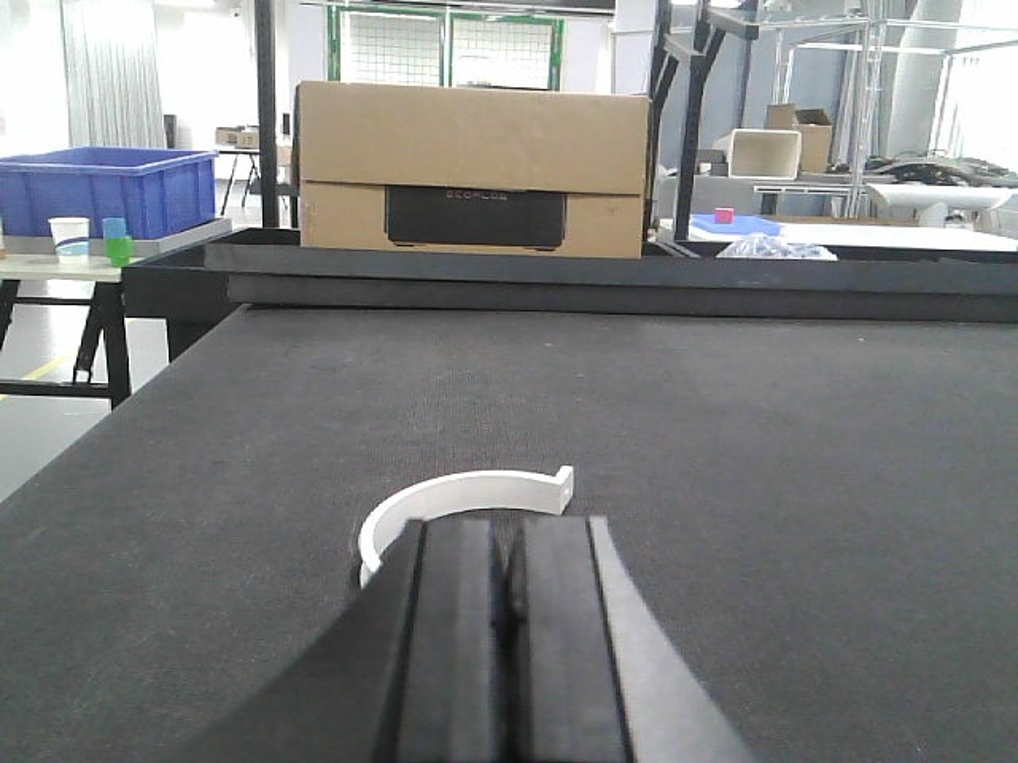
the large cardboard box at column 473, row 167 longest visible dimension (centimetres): 47.4
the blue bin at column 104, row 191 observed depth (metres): 1.506
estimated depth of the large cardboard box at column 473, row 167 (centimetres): 105.6
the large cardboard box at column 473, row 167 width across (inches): 8.6
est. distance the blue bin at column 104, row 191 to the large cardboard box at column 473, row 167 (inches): 33.1
